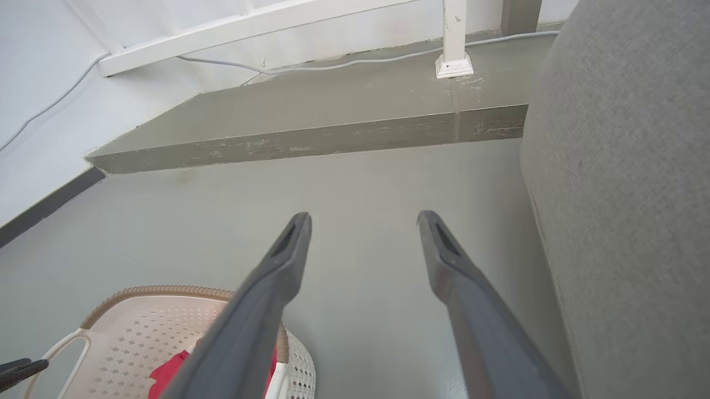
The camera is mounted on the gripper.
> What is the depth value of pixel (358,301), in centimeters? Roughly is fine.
39 cm
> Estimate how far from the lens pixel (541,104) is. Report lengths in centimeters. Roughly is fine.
28 cm
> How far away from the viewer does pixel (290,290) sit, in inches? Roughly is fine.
3 in
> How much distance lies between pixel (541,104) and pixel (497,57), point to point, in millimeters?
363 mm
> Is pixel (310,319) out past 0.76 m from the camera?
nope
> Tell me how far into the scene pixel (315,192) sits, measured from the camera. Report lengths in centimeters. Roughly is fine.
55 cm
